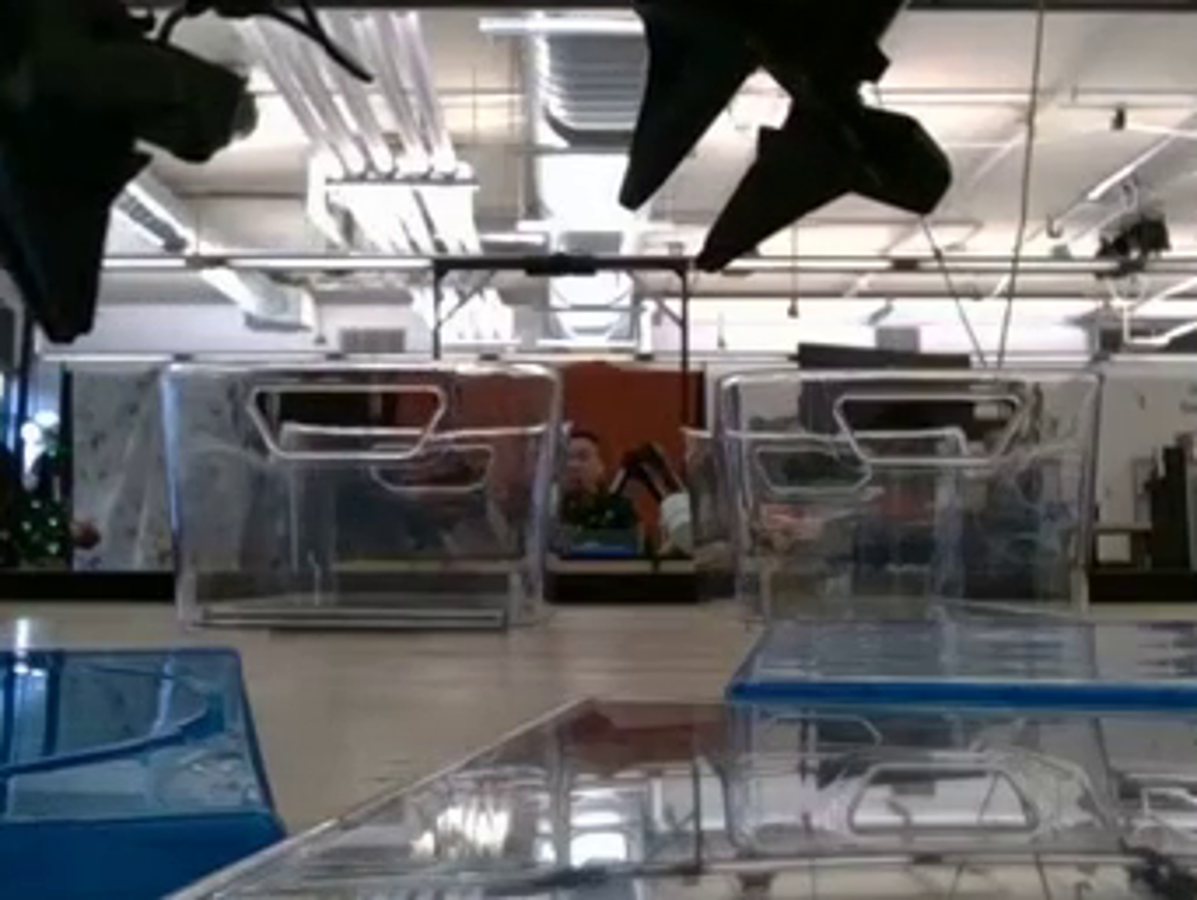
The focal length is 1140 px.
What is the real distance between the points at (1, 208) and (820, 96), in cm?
35.0
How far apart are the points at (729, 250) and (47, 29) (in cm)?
26.7
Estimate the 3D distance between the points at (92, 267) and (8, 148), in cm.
5.8
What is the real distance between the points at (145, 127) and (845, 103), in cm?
31.6
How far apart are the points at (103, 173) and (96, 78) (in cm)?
6.6
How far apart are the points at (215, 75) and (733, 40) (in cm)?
24.5
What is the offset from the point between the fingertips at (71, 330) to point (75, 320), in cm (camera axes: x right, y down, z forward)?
0.7, -0.3, -1.3
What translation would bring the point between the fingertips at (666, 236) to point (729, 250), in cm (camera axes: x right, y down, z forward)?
2.6, 0.4, 0.8
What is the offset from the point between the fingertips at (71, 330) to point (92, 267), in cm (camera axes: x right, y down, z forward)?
1.4, -2.5, -1.3
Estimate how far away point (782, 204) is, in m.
0.459
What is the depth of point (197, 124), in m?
0.517
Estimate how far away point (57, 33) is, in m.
0.406
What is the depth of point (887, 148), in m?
0.494
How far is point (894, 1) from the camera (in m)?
0.438
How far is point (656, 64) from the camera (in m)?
0.439
